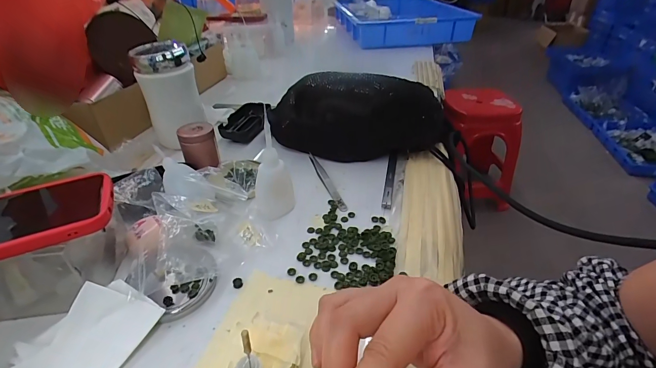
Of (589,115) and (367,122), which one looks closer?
(367,122)

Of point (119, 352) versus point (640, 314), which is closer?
point (119, 352)

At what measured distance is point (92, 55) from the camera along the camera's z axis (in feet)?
1.58

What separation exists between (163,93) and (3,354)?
0.33 m

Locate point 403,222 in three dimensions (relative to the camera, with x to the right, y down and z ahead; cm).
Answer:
(8.3, 4.2, 36.8)

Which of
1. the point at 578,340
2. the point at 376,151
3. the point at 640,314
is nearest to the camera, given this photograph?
the point at 578,340

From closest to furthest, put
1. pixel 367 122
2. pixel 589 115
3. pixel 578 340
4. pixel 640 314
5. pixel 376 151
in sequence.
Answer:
pixel 578 340 → pixel 640 314 → pixel 367 122 → pixel 376 151 → pixel 589 115

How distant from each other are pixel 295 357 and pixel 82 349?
0.17m

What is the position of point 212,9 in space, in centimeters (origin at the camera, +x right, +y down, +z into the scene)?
(-36.5, -55.2, 105.5)

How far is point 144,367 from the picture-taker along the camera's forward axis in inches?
9.71

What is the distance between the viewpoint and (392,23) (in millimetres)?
954

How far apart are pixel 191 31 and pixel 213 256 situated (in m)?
0.49

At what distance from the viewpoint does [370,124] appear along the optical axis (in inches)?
18.91

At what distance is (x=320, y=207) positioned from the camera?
39.9 centimetres

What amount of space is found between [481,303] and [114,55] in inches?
23.02

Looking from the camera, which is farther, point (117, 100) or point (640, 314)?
point (117, 100)

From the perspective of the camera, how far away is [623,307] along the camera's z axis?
0.942ft

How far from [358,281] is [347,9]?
114.4cm

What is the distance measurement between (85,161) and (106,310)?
0.20 m

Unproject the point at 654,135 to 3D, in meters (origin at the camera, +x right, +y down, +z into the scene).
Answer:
(1.912, -0.286, 1.955)

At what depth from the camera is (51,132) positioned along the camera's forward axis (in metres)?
0.36

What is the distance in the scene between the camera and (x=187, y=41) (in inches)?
25.24

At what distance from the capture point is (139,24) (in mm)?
513
